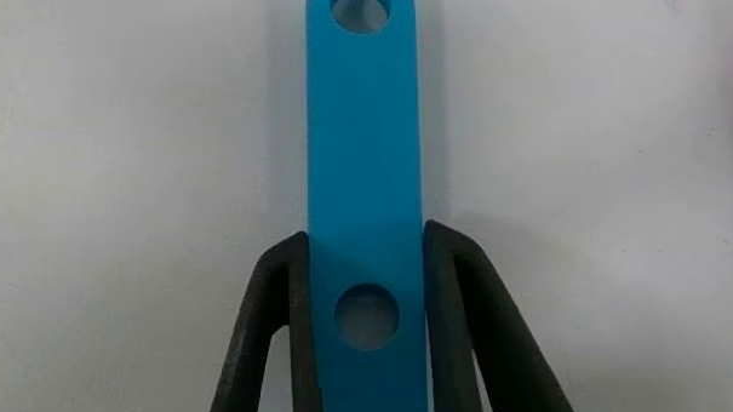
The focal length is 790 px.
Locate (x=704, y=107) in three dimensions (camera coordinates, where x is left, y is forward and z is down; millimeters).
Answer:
(-59, 145, -17)

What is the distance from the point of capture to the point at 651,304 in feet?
0.443

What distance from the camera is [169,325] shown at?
12.6cm

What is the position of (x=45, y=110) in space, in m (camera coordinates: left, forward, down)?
(0.055, 0.134, -0.016)

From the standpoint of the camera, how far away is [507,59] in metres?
0.144

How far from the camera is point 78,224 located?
129 millimetres

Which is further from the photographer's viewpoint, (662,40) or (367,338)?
(662,40)

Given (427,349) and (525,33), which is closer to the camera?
(427,349)

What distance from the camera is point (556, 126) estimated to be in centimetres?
14.1

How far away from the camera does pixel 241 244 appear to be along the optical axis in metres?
0.131

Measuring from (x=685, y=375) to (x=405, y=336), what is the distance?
0.049 meters

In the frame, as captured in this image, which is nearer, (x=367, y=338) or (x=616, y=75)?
(x=367, y=338)

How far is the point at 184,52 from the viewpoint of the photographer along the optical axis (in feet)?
0.455

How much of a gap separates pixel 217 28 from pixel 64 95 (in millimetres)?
29

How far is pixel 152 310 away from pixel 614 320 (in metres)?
0.077

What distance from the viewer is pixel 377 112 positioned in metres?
0.129

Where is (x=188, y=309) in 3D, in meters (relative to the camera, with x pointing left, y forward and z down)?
(0.029, 0.127, 0.017)

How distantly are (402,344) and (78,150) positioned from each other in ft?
0.209

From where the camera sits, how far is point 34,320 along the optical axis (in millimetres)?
124

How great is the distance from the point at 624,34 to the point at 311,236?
2.70 inches
